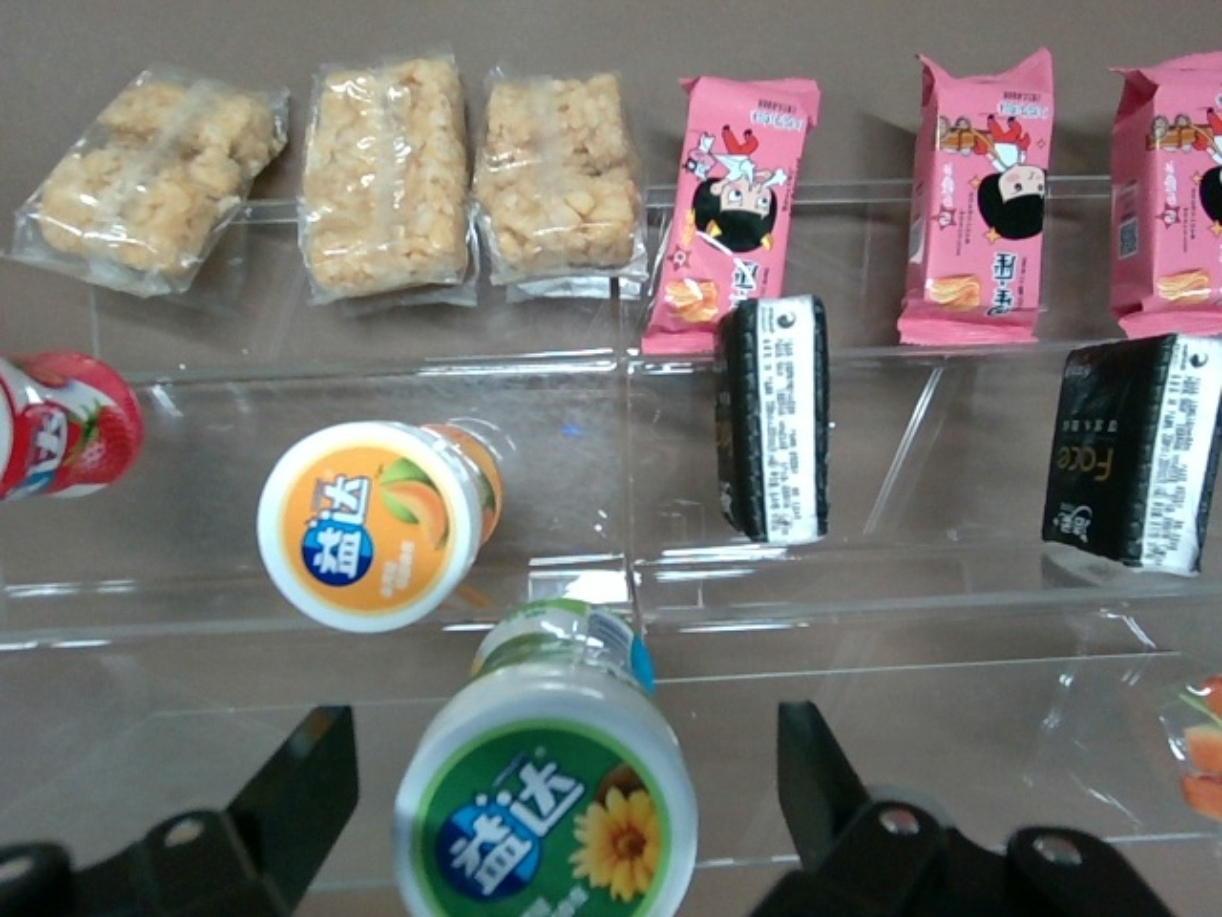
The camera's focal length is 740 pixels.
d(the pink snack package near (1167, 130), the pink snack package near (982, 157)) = 78 mm
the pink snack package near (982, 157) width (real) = 50 mm
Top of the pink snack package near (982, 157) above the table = 67 mm
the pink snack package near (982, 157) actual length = 107 mm
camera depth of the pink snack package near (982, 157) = 293 mm
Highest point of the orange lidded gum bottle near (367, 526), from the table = 169 mm
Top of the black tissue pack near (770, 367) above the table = 142 mm
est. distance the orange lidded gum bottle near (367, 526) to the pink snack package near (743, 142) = 209 mm
